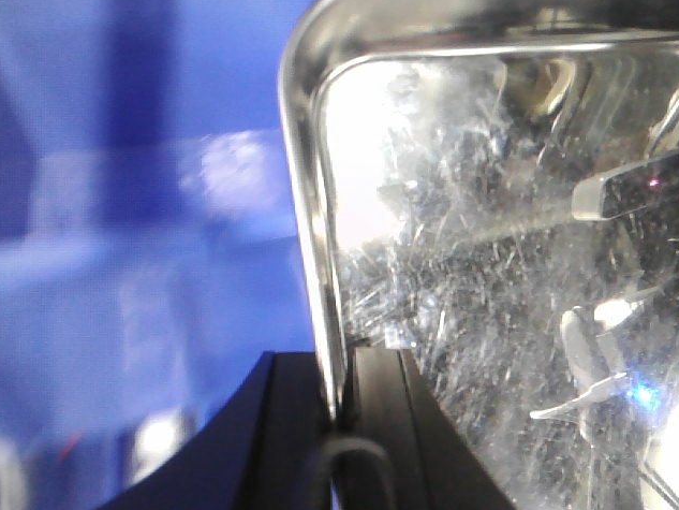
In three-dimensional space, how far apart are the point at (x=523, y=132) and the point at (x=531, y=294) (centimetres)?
About 5.0cm.
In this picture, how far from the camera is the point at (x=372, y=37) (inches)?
About 5.7in.
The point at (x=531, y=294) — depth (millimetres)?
About 161mm.
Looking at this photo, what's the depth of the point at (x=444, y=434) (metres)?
About 0.080m.
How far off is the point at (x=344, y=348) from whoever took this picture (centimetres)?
About 12.5cm.
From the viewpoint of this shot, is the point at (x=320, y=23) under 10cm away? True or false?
False.
